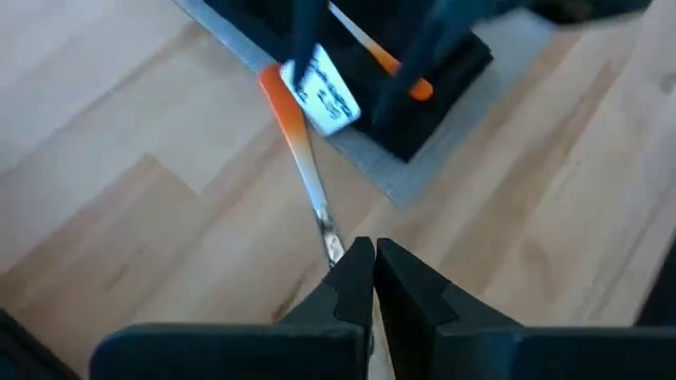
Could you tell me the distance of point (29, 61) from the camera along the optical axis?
0.685 feet

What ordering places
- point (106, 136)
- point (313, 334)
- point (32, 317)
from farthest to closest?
point (106, 136) → point (32, 317) → point (313, 334)

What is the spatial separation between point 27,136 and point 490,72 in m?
0.311

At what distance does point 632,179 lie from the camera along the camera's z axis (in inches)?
10.20

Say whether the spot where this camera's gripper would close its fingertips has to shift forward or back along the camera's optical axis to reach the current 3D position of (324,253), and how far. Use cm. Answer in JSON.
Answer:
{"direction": "forward", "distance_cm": 10.1}

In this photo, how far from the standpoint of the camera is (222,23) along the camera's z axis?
23.3 cm

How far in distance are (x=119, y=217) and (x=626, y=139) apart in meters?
0.365

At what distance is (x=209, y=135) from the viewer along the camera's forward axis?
21.6 centimetres

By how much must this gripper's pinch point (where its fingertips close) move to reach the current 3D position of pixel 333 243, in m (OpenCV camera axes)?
(-0.015, 0.012, 0.103)

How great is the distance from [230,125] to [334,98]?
0.225ft

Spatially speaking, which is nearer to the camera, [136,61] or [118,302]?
[118,302]

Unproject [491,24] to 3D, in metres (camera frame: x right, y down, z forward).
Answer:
(0.120, -0.134, 0.270)

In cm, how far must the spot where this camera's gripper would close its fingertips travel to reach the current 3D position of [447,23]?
9.8

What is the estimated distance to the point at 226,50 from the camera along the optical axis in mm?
230

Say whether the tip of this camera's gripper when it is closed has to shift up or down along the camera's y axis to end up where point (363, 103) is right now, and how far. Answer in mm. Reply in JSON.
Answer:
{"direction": "up", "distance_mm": 76}

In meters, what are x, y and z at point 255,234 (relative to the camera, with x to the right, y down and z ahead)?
(-0.052, 0.025, 0.207)

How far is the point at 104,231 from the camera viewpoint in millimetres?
194

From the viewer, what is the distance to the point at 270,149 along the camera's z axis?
0.220m

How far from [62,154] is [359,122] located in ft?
0.591

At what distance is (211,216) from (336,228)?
0.076m

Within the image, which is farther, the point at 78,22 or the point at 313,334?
the point at 78,22

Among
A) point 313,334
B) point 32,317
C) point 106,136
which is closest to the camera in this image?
point 313,334

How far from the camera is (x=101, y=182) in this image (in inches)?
7.88

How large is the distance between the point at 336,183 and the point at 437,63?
0.367ft

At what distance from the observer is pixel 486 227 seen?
232 millimetres

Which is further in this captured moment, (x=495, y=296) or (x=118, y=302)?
(x=495, y=296)

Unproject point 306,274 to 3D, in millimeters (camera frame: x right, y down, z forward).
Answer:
(-20, 49, 207)
